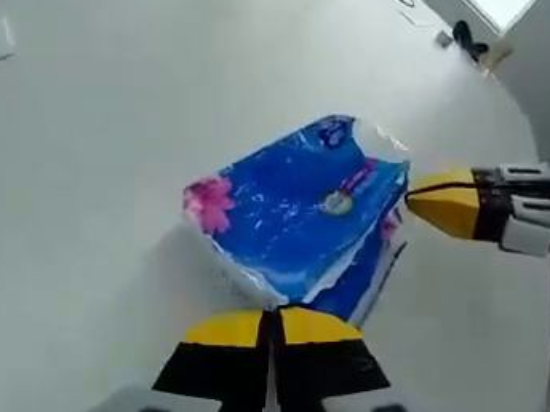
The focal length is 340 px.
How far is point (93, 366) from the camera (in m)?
0.105
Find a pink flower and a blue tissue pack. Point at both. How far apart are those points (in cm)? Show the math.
Pink flower: pixel (207, 198), depth: about 13.9 cm
Blue tissue pack: pixel (299, 217), depth: about 15.2 cm
Offset in the image plane: about 4.1 cm
Depth offset = 15.2 - 13.9 = 1.3 cm
Distance = sqrt(offset in the image plane^2 + depth offset^2) = sqrt(4.1^2 + 1.3^2) = 4.3 cm
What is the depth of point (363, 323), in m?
0.181
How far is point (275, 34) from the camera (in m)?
0.340
